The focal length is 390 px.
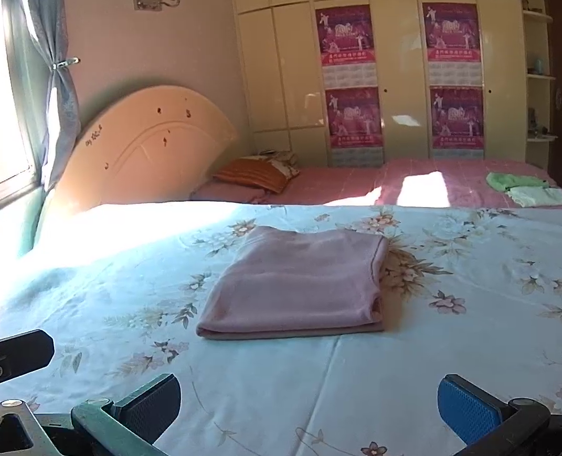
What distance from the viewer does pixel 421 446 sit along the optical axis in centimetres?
29.5

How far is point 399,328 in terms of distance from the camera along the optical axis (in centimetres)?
46.0

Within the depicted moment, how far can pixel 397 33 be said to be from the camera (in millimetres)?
2418

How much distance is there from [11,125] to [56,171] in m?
0.267

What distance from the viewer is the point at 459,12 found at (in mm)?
2222

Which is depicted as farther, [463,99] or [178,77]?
[463,99]

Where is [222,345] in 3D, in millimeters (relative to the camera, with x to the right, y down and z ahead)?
(-78, 151, 493)

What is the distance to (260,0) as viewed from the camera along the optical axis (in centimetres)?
255.0

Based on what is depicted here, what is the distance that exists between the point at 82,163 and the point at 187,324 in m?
1.086

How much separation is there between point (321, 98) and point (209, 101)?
2.877 ft

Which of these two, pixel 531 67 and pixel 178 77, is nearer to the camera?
pixel 178 77

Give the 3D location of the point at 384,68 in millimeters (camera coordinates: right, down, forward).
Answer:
(699, -1149, 2549)

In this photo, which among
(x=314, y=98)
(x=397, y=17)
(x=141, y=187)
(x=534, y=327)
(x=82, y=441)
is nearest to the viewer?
(x=82, y=441)

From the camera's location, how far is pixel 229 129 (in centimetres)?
252.0

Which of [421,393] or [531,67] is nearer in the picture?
[421,393]

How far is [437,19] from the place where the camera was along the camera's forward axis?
2290mm

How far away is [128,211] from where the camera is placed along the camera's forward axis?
41.36 inches

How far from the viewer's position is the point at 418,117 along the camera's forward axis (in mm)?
2617

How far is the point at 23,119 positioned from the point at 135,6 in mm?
877

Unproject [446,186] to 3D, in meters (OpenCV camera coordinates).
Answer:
(0.752, -0.206, 1.691)

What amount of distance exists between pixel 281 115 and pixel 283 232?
2330mm

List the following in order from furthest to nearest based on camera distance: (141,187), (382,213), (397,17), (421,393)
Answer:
1. (397,17)
2. (141,187)
3. (382,213)
4. (421,393)

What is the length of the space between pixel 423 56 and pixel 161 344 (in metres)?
2.626
